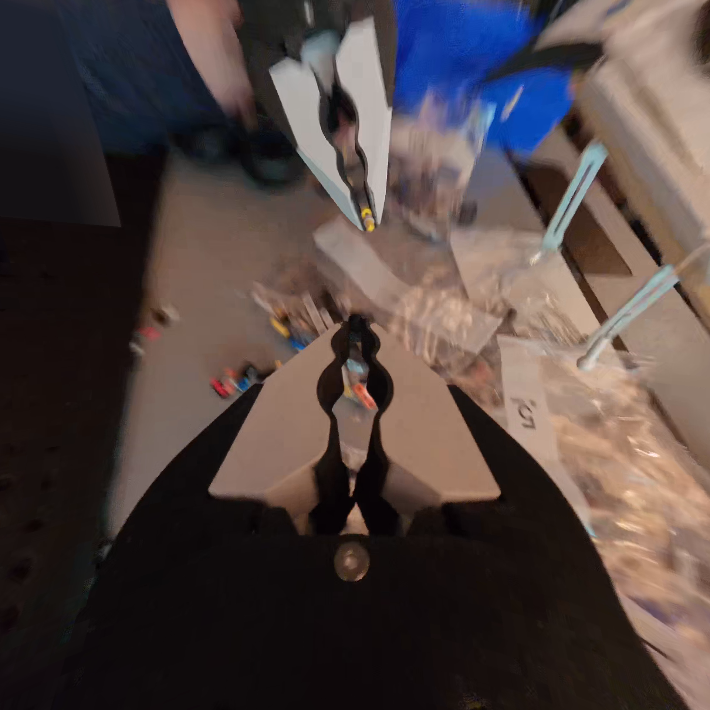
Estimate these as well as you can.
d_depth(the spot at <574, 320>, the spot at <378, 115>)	179 mm
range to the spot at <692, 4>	211 mm
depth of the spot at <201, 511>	60 mm
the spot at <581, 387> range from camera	275 mm
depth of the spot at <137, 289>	254 mm
